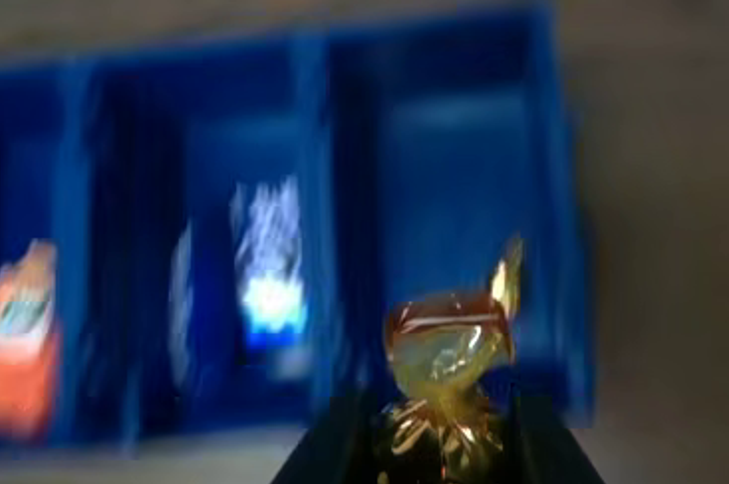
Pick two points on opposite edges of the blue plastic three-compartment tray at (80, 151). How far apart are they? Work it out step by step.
True size ≈ 16.4 cm
Edge pixels: (184, 46), (211, 426)
Size in the image = √((211 − 184)² + (426 − 46)²) = 381 px
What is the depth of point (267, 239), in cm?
31.6
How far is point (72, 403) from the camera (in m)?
0.23
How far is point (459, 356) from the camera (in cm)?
8.4
